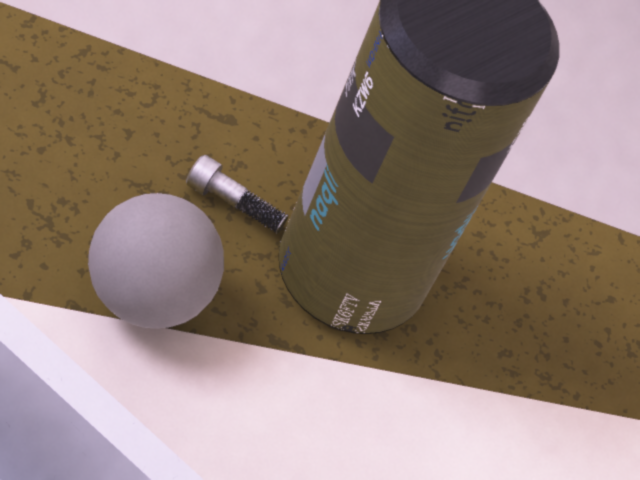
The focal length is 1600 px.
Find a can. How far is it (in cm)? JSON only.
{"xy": [412, 154], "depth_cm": 45.5}
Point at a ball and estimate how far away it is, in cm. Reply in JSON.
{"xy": [156, 261], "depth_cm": 48.7}
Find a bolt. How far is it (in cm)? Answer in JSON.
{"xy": [233, 193], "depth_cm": 54.7}
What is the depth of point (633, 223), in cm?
147.2
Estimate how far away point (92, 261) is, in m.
0.498
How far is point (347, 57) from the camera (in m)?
1.498
